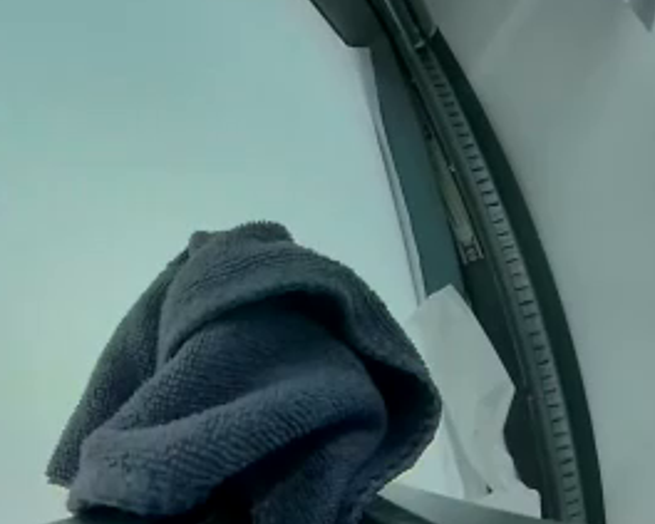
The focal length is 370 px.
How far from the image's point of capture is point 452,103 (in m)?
0.438

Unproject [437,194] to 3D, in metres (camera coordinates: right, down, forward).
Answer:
(0.125, -0.076, 0.419)

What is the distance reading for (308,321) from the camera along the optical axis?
9.2 centimetres

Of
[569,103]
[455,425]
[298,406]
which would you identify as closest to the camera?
[298,406]

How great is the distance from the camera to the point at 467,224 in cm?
41.2

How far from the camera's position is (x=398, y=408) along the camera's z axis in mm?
96

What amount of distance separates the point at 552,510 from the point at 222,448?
405 mm

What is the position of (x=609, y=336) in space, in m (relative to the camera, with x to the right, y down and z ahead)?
(0.306, 0.074, 0.356)

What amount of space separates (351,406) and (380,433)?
15 millimetres

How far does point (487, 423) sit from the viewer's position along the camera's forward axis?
1.059 ft

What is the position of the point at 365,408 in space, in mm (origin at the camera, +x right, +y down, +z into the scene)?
(10, 35, 85)

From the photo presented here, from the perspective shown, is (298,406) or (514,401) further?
(514,401)

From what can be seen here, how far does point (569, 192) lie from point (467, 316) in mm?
200

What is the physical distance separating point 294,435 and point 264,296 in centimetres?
3.2

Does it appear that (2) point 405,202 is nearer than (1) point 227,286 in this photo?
No

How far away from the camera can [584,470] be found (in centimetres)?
31.2

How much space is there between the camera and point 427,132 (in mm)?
446

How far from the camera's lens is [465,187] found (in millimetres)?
412

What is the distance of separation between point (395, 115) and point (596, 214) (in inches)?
10.27

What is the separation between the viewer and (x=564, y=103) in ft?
1.361

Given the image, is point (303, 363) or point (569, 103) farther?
point (569, 103)

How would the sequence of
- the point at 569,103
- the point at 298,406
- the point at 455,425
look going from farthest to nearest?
the point at 569,103 → the point at 455,425 → the point at 298,406

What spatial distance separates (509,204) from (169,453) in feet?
1.402
